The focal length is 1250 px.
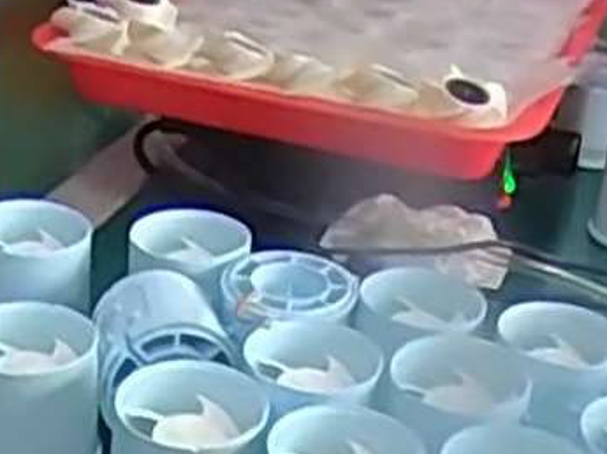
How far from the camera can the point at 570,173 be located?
721mm

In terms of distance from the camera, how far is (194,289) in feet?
1.642

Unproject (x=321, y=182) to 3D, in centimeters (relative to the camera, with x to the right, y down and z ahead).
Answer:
(0.9, -2.4, 67.0)

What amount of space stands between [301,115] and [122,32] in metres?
0.117

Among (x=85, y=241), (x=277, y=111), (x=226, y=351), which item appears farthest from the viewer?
(x=277, y=111)

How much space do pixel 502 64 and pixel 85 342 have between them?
0.308 metres

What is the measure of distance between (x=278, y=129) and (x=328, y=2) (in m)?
0.220

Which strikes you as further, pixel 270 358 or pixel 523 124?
pixel 523 124

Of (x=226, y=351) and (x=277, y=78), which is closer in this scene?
(x=226, y=351)

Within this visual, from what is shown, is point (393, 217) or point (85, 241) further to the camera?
point (393, 217)

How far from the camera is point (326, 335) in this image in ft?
1.549

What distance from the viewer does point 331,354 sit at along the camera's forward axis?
473 mm

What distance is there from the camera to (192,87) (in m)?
0.597

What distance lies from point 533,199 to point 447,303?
0.590ft

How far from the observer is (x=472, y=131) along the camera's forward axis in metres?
0.553

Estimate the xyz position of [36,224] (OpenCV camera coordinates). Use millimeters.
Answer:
(-116, -1, 544)

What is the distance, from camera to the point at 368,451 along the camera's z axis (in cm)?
42.1

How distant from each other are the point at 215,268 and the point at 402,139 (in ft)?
0.362

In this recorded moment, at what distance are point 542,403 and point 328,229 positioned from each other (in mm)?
179

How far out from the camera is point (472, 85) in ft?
1.928

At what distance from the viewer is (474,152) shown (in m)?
0.561

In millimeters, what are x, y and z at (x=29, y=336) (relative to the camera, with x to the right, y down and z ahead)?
(-102, 41, 466)

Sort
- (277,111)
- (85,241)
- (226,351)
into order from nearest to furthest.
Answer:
(226,351)
(85,241)
(277,111)
